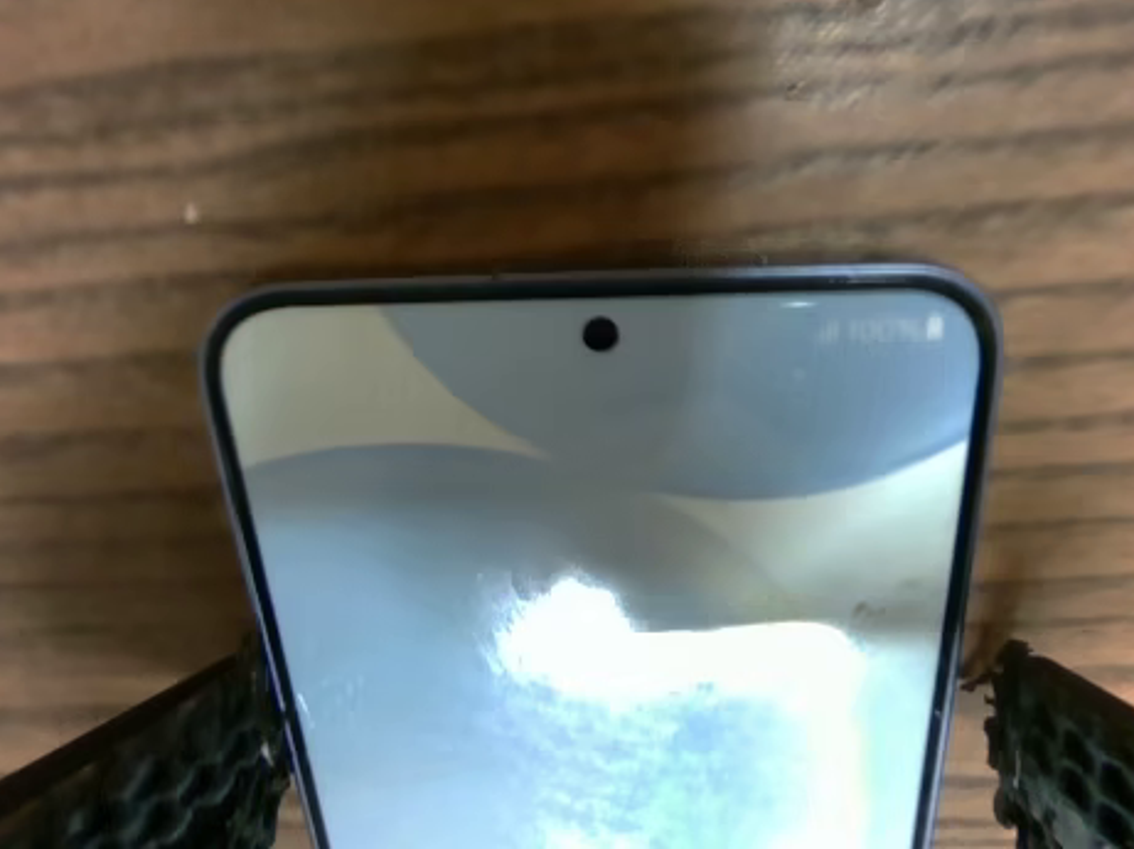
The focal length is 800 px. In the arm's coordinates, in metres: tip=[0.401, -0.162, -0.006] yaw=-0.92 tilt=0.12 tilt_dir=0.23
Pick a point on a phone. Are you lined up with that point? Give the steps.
Phone: pixel (603, 488)
Going straight down, the gripper lands at: (643, 689)
Gap right in the picture ≈ -0.004 m
Gap up in the picture ≈ 0.028 m
Picture right, in the arm's axes = (cos(yaw), sin(yaw)) = (cos(-0.92), sin(-0.92)) = (0.606, -0.796)
Picture up, in the arm's axes = (-sin(yaw), cos(yaw)) = (0.796, 0.606)
Move = gap right * picture right + gap up * picture up = -0.004 * (0.606, -0.796) + 0.028 * (0.796, 0.606) = (0.020, 0.020) m
New position = tip + move = (0.401, -0.162) + (0.020, 0.020) = (0.421, -0.142) m
Distance to move = sqrt(0.020^2 + 0.020^2) = 0.028 m
Lined up (within 0.02 m)? 0.028 >= 0.02, so no
